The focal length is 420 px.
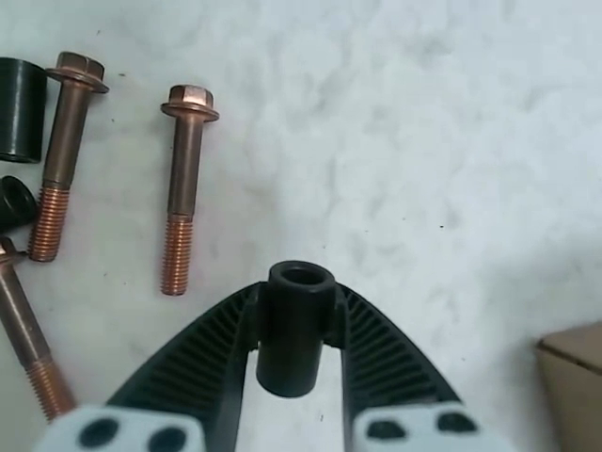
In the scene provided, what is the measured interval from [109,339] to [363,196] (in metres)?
0.107

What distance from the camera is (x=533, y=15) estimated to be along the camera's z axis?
16.2 cm

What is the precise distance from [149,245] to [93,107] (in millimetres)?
55

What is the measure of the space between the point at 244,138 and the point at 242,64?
2.8 cm

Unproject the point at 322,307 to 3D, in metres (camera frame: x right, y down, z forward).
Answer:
(0.004, 0.022, 0.117)

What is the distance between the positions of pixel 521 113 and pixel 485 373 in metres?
0.098

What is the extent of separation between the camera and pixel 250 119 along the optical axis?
0.158m

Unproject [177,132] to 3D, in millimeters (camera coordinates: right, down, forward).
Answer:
(-46, -33, 148)

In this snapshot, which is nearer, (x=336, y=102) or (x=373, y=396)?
(x=373, y=396)

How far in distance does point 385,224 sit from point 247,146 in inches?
2.32

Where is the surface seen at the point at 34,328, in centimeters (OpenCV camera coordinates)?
(-9.6, 3.5, 14.8)

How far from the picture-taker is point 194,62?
0.158 metres

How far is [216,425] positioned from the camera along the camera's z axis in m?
0.077

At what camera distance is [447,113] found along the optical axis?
0.160 meters

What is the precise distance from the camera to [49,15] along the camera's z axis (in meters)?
0.158

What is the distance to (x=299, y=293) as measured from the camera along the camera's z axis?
11.3 cm

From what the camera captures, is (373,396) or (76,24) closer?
(373,396)

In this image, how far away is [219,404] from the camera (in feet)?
0.266

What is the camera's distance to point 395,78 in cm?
16.0

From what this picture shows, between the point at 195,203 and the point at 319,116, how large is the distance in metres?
0.057
